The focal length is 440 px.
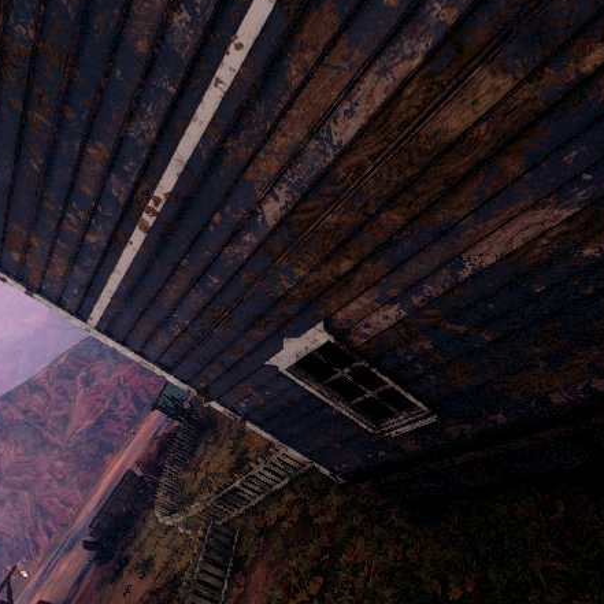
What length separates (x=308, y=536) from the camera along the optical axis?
8.20m

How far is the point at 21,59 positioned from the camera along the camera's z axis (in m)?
3.30

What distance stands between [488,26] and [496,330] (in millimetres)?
2139

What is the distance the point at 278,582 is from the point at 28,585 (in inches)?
1624

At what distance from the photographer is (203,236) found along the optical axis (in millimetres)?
3859

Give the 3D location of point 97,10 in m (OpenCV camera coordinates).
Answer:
(-1.16, -1.68, 2.90)

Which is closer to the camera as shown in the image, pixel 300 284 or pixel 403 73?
pixel 403 73

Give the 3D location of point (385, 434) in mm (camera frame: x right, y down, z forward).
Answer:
(984, 1559, 4895)

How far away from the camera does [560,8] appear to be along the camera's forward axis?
6.77 ft

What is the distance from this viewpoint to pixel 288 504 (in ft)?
31.1

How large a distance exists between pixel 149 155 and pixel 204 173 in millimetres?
415

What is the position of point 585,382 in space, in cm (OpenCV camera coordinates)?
(249, 71, 353)

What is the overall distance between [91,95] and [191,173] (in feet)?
2.51

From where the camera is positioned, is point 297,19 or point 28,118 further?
point 28,118

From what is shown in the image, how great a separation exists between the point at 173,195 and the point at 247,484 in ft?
28.4

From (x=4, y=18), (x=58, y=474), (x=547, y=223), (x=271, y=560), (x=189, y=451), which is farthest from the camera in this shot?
(x=58, y=474)

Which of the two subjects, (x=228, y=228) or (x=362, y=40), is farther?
(x=228, y=228)

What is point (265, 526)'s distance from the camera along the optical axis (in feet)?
32.7

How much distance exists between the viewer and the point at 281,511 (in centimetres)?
950

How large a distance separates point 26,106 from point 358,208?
2.50m

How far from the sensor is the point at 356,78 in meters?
2.60

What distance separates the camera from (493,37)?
2.25m

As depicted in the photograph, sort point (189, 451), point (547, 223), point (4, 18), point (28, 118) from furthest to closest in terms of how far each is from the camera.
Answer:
point (189, 451) > point (28, 118) > point (4, 18) > point (547, 223)
